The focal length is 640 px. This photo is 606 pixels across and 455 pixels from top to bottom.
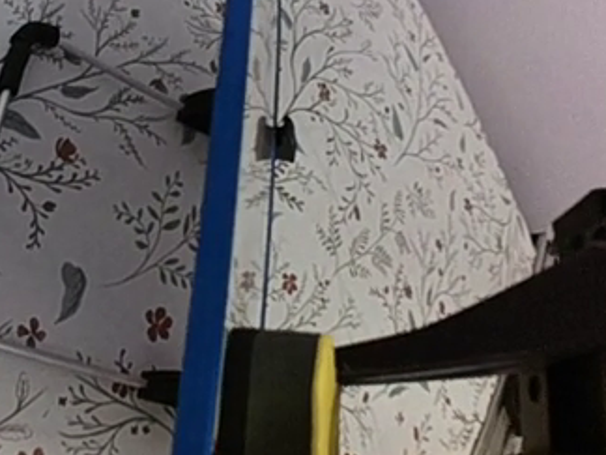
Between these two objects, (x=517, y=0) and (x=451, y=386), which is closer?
(x=451, y=386)

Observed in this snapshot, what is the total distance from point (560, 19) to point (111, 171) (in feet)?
1.948

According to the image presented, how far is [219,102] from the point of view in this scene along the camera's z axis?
4.32 inches

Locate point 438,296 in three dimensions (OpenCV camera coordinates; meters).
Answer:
(0.115, 0.059, 0.530)

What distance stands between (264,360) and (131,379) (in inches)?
7.23

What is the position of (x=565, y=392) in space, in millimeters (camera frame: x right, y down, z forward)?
(71, 44, 158)

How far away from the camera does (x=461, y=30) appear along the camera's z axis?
746 mm

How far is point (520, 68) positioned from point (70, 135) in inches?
23.83

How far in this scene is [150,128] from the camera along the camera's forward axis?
324 millimetres

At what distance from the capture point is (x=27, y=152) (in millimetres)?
261

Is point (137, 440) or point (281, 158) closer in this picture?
point (137, 440)

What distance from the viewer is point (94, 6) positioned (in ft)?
1.025

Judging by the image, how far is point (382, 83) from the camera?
554mm

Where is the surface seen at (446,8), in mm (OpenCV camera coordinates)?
(182, -261, 741)

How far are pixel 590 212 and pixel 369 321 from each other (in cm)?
29.4

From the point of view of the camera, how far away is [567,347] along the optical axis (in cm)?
12.1

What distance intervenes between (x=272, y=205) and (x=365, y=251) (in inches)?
3.87

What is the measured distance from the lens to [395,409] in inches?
17.31

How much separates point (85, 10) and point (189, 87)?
7.6cm

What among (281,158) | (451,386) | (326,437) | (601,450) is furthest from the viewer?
(451,386)

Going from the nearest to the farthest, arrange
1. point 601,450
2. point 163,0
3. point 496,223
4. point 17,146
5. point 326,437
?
point 326,437 < point 601,450 < point 17,146 < point 163,0 < point 496,223

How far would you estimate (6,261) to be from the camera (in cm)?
24.2

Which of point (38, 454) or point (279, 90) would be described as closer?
point (38, 454)
